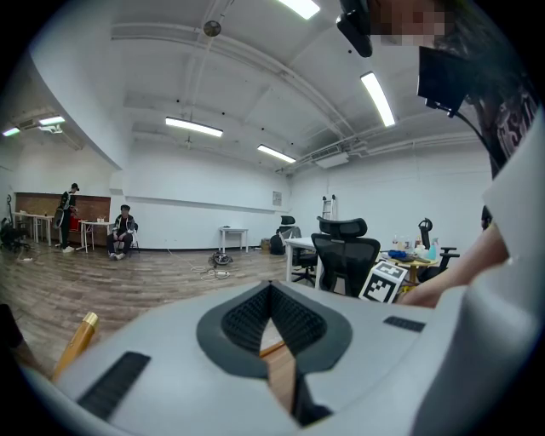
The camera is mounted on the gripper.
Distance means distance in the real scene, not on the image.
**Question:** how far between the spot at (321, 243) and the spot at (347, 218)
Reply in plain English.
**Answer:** I get 3.10 m.

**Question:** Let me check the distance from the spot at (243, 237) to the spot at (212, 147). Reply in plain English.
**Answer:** About 3.09 m apart.

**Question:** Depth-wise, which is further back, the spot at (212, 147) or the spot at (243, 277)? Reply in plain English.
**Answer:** The spot at (212, 147) is the more distant one.

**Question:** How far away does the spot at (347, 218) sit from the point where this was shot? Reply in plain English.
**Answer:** Roughly 3.46 m from the viewpoint.

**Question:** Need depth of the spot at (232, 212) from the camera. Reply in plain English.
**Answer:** 4.17 m or so.

